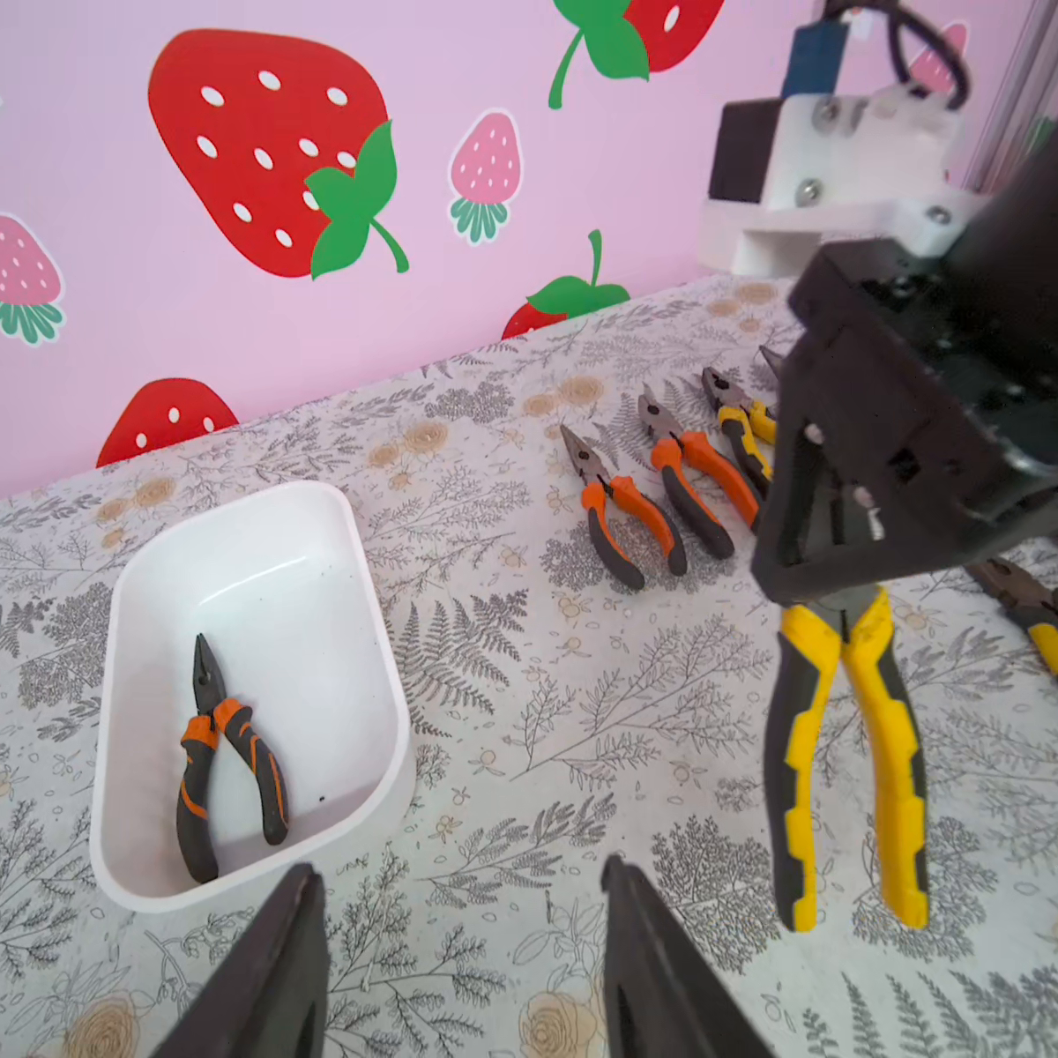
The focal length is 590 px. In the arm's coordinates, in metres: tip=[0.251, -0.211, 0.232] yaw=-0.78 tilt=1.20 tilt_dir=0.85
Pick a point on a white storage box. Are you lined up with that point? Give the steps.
White storage box: at (256, 575)
Spot straight below the gripper: (558, 1024)
Error right in the picture: about -0.201 m
Error up in the picture: about 0.254 m
Picture right, in the arm's axes = (cos(yaw), sin(yaw)) = (cos(-0.78), sin(-0.78)) = (0.711, -0.703)
Picture up, in the arm's axes = (-sin(yaw), cos(yaw)) = (0.703, 0.711)
Move = error right * picture right + error up * picture up = -0.201 * (0.711, -0.703) + 0.254 * (0.703, 0.711) = (0.036, 0.322) m
Target = tip + move = (0.251, -0.211) + (0.036, 0.322) = (0.287, 0.111) m
Distance to move = sqrt(0.036^2 + 0.322^2) = 0.324 m
Lined up (within 0.02 m)? 0.324 >= 0.02, so no
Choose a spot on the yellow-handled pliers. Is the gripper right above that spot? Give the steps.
Yellow-handled pliers: at (1043, 611)
Spot straight below the gripper: (558, 1024)
Error right in the picture: about 0.270 m
Error up in the picture: about 0.156 m
Picture right, in the arm's axes = (cos(yaw), sin(yaw)) = (cos(-0.78), sin(-0.78)) = (0.711, -0.703)
Picture up, in the arm's axes = (-sin(yaw), cos(yaw)) = (0.703, 0.711)
Move = error right * picture right + error up * picture up = 0.270 * (0.711, -0.703) + 0.156 * (0.703, 0.711) = (0.302, -0.079) m
Target = tip + move = (0.251, -0.211) + (0.302, -0.079) = (0.553, -0.290) m
Distance to move = sqrt(0.302^2 + (-0.079)^2) = 0.312 m
Lined up (within 0.02 m)? 0.312 >= 0.02, so no
